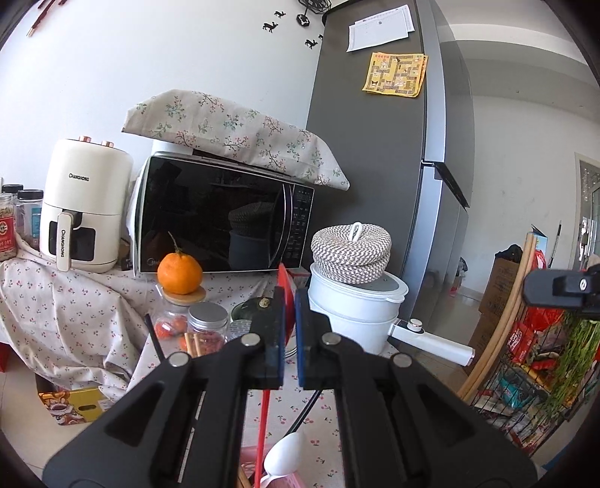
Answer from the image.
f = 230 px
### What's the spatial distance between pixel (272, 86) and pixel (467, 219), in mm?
About 1213 mm, straight-line.

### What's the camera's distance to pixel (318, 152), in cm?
Roughly 60 cm.

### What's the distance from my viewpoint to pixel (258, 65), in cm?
That's 76 cm.

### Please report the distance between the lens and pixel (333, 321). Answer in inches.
It's 17 in away.

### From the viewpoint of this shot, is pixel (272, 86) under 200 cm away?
yes

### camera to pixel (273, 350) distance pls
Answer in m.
I'd say 0.07 m.

